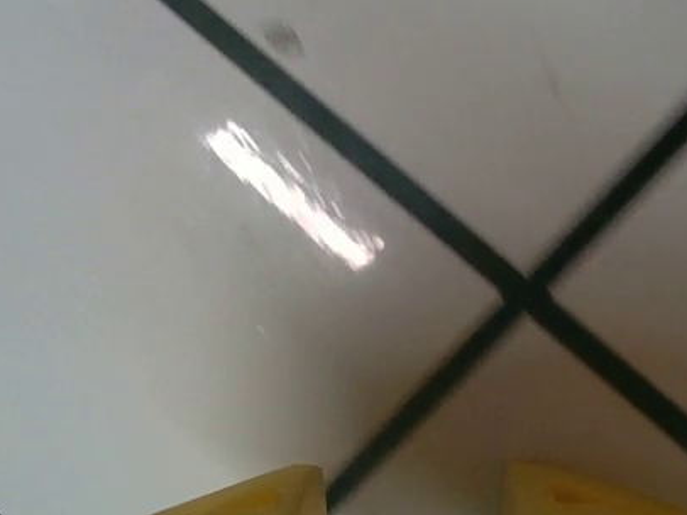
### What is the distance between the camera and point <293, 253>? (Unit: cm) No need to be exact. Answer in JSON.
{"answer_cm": 9}

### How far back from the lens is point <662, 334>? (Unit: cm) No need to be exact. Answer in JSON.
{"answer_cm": 8}

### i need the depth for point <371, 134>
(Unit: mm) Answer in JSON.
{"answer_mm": 85}

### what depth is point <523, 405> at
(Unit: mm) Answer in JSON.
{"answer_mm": 88}

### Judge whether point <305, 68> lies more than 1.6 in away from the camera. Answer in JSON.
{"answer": true}

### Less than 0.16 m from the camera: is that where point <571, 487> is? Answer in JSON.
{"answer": true}

